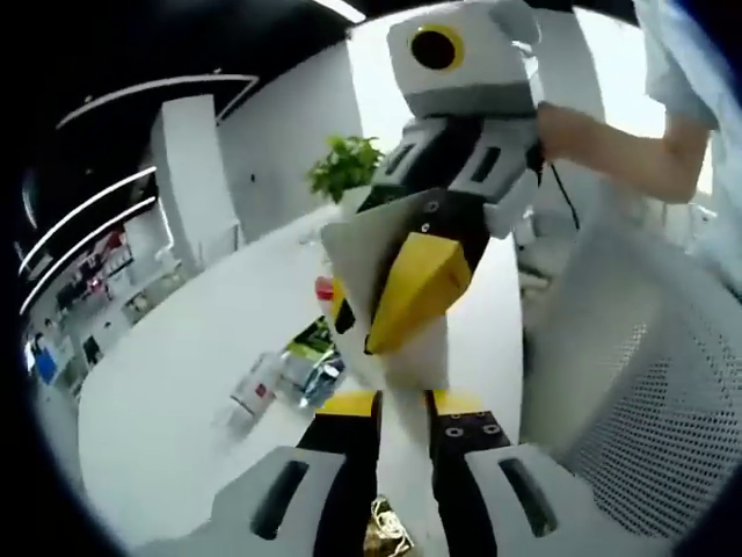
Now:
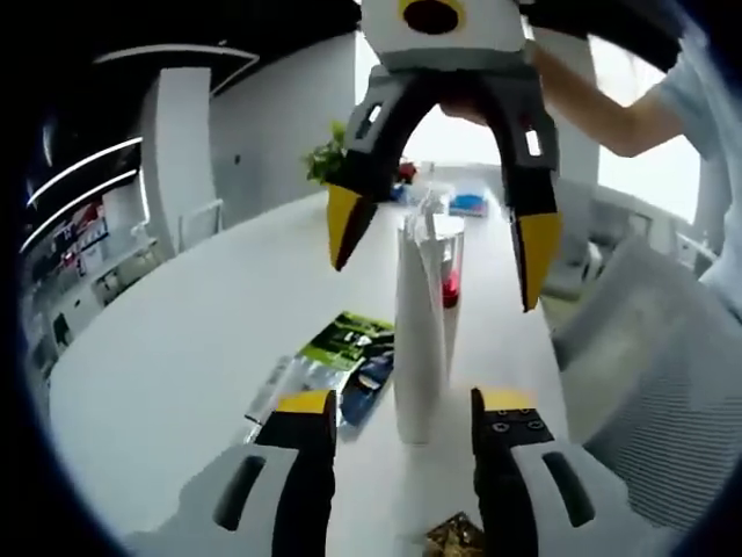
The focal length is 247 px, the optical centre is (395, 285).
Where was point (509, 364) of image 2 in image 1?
[468, 356]
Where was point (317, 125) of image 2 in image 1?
[324, 137]
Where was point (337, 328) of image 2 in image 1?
[317, 327]
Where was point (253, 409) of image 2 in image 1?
[237, 391]
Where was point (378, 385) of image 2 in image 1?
[337, 374]
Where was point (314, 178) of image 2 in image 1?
[318, 190]
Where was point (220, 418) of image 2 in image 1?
[218, 403]
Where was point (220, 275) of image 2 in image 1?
[233, 289]
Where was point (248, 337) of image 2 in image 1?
[248, 339]
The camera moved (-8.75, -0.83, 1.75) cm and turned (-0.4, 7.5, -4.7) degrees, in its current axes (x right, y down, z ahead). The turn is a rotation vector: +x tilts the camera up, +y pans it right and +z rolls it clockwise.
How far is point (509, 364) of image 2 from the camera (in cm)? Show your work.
Match in image 1: (468, 356)
Lens distortion: too large to triangulate
Estimated depth: about 24.4 cm
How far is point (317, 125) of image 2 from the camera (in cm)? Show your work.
Match in image 1: (324, 137)
Lens distortion: too large to triangulate
Estimated depth: about 195.4 cm
